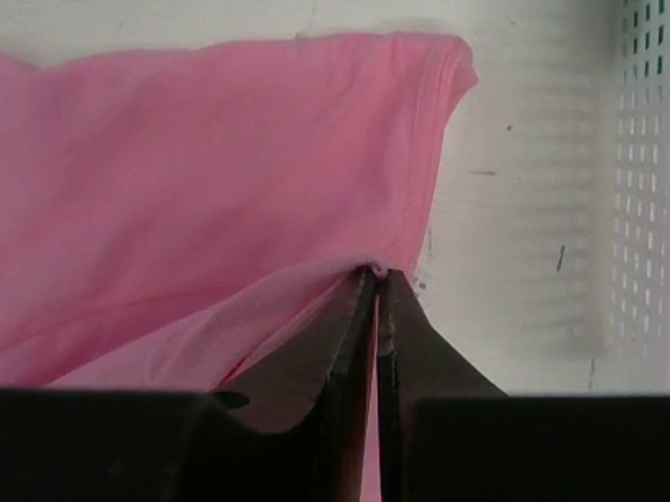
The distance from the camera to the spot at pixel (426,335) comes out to 10 centimeters.
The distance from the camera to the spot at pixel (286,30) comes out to 25 centimeters.
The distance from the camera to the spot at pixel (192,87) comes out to 25 centimeters.
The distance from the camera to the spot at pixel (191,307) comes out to 27 centimeters.
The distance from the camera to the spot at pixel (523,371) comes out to 29 centimeters.
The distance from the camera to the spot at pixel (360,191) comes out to 27 centimeters.
